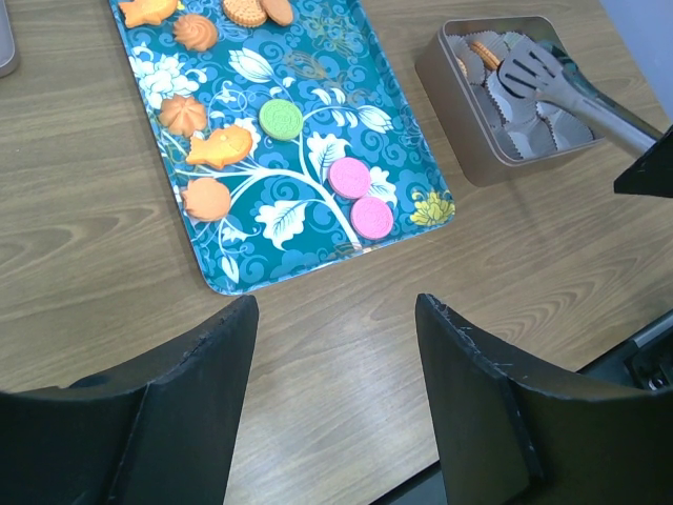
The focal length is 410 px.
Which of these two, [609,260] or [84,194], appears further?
[609,260]

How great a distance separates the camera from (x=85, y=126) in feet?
1.146

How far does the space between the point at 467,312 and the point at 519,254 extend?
0.105 metres

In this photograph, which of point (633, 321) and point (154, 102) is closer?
point (154, 102)

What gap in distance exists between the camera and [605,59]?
63.6 cm

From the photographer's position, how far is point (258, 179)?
382 millimetres

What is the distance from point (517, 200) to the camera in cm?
48.7

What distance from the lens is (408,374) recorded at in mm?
380

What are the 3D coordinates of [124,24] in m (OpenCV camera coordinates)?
(-0.204, -0.218, 0.384)

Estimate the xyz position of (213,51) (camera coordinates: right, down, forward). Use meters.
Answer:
(-0.126, -0.204, 0.407)

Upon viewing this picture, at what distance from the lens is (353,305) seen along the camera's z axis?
382 millimetres

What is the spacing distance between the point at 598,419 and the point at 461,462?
2.40 inches

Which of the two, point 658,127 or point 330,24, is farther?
point 658,127

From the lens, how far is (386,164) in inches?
17.07

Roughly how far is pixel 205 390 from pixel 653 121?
0.783 m

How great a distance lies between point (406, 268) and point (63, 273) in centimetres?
29.5

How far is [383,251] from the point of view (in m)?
0.408
